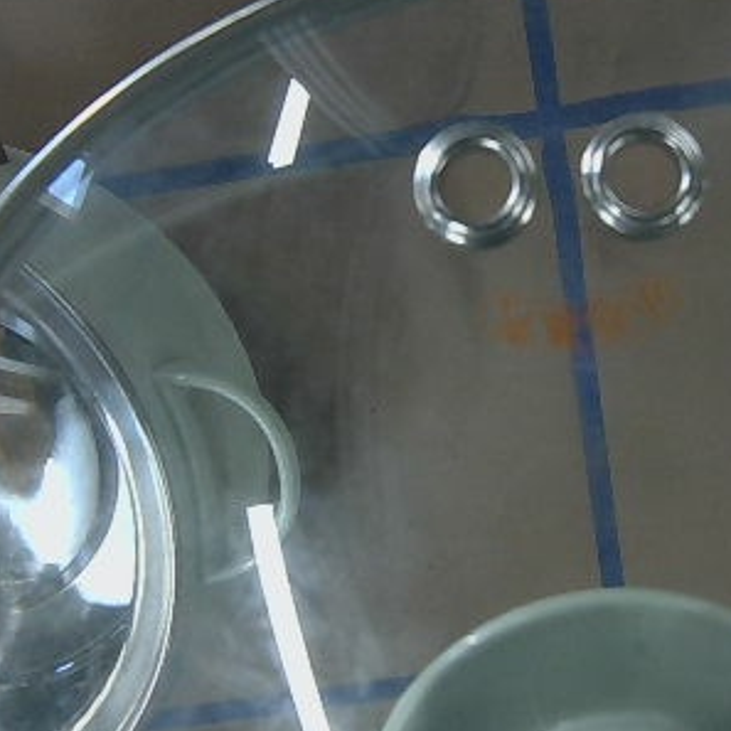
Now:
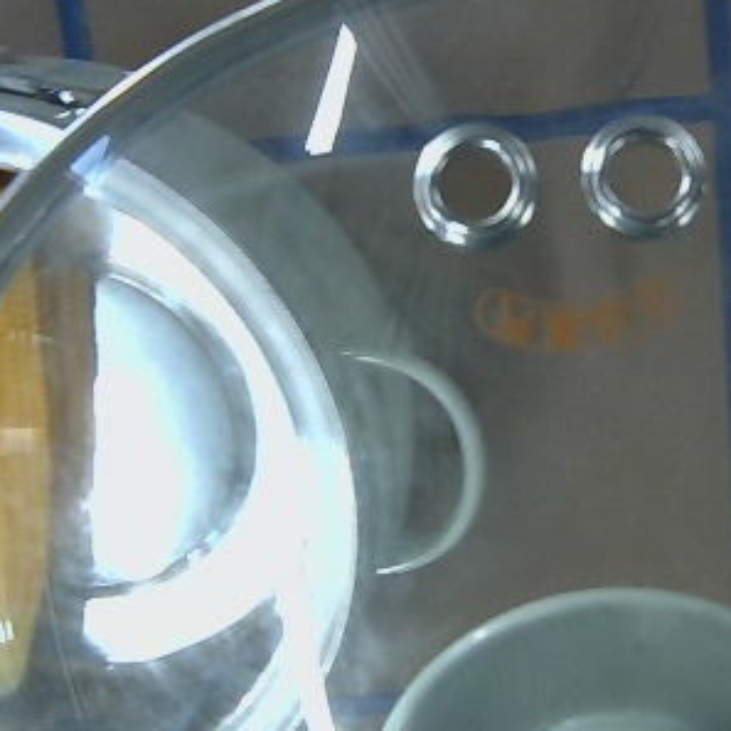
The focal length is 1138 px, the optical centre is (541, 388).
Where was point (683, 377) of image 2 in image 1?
[523, 378]
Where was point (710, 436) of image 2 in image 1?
[559, 433]
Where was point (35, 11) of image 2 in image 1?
out of view
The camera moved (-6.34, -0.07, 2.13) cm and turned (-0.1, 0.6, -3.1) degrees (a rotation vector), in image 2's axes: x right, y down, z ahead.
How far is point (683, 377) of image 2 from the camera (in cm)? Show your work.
Same point in image 1: (523, 378)
Lens distortion: small
Corrected for the turn = (523, 378) rotated by (0.1, -0.6, 3.1) degrees = (512, 375)
Parallax in x = 512 - 683 = -171 px
Pixels from centre = 512 - 541 = -29 px
Depth = (focal length · move right - pixels from centre · move ahead) / parallax = (1138 · (-6.34) - (-29) · 2.13) / (-171) = (-7214.92 - (-61.77)) / (-171) = -7153.15 / (-171) = 41.8 cm
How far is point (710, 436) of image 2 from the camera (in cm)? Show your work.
Same point in image 1: (559, 433)
Lens distortion: small
Corrected for the turn = (559, 433) rotated by (0.1, -0.6, 3.1) degrees = (545, 432)
Parallax in x = 545 - 710 = -165 px
Pixels from centre = 545 - 541 = 4 px
Depth = (focal length · move right - pixels from centre · move ahead) / parallax = (1138 · (-6.34) - 4 · 2.13) / (-165) = (-7214.92 - 8.52) / (-165) = -7223.44 / (-165) = 43.8 cm
